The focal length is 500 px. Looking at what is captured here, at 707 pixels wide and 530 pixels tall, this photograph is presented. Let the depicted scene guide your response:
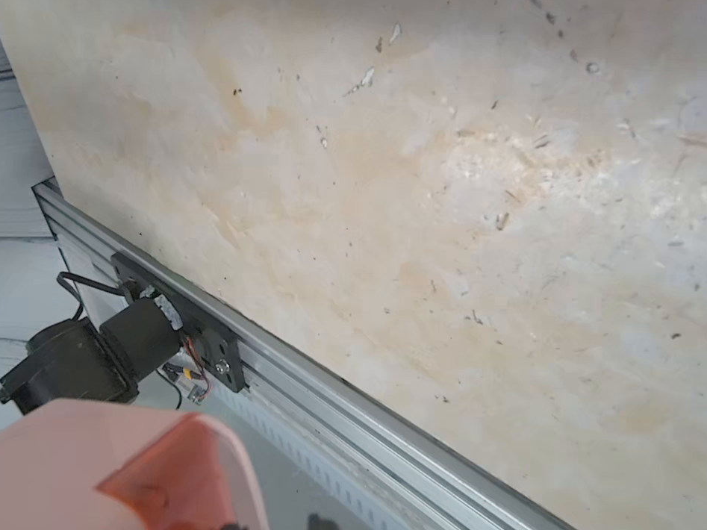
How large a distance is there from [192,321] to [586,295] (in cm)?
33.1

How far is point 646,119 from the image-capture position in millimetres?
158

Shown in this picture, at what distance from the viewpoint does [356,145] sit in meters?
0.232

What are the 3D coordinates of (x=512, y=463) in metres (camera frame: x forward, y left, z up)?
(0.274, -0.078, -0.094)

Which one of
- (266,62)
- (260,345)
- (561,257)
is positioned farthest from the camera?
(260,345)

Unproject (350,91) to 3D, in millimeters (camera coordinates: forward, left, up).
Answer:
(218, 3, 70)

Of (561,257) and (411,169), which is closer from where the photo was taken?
(561,257)

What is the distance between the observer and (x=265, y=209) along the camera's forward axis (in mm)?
305

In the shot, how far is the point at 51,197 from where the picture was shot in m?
0.560

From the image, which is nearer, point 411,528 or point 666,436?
point 666,436

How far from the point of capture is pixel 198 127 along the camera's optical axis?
30.7 centimetres

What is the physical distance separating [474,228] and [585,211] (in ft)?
0.141

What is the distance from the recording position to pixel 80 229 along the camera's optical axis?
1.744 ft

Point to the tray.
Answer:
(177,493)

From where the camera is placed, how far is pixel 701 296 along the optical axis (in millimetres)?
175

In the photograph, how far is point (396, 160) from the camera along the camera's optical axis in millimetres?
223

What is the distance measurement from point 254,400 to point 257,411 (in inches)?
0.60

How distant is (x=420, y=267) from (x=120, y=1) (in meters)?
0.243
